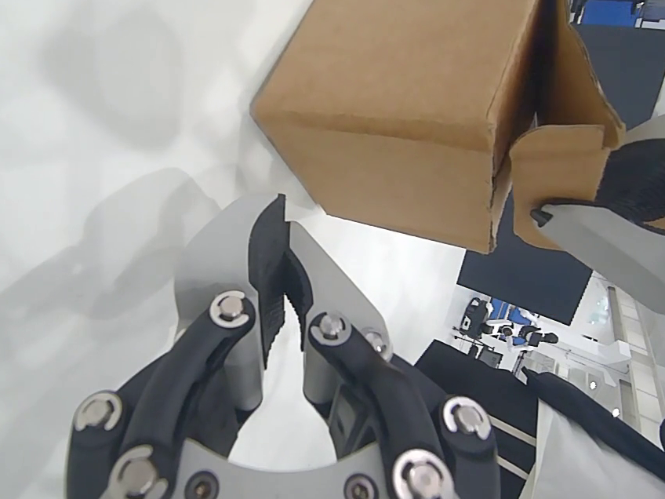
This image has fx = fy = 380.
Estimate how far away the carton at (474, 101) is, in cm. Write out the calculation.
Real size ≈ 10.4 cm
Endpoints: (262, 132), (600, 84)
Size in the image = √((600 - 262)² + (132 - 84)²) = 341 px
Depth = focal length · real size / size in the image = 380 · 10.4 / 341 = 11.6 cm
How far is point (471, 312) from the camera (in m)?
6.34
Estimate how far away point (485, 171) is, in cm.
10.7
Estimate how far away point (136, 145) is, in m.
0.11
